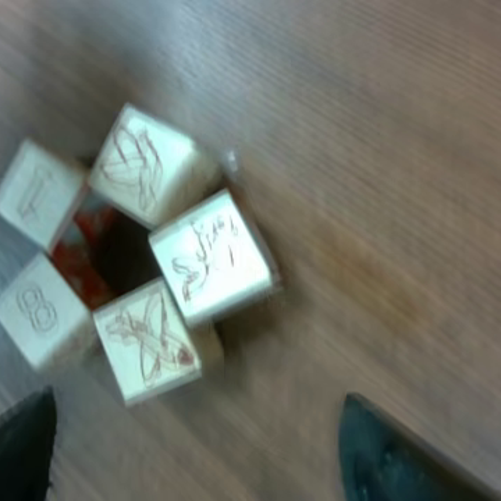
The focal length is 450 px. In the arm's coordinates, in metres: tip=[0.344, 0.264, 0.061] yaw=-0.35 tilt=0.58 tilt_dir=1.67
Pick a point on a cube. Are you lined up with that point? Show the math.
Cube: at (160, 354)
Going straight down, the gripper lands at: (251, 362)
Gap right in the picture ≈ -0.024 m
Gap up in the picture ≈ 0.006 m
Picture right, in the arm's axes = (cos(yaw), sin(yaw)) = (cos(-0.35), sin(-0.35)) = (0.939, -0.343)
Picture up, in the arm's axes = (-sin(yaw), cos(yaw)) = (0.343, 0.939)
Move = gap right × picture right + gap up × picture up = -0.024 × (0.939, -0.343) + 0.006 × (0.343, 0.939) = (-0.020, 0.014) m
New position = tip + move = (0.344, 0.264) + (-0.020, 0.014) = (0.324, 0.278) m
Distance to move = √((-0.020)² + 0.014²) = 0.024 m
Lined up (within 0.02 m)? 0.024 ≥ 0.02, so no
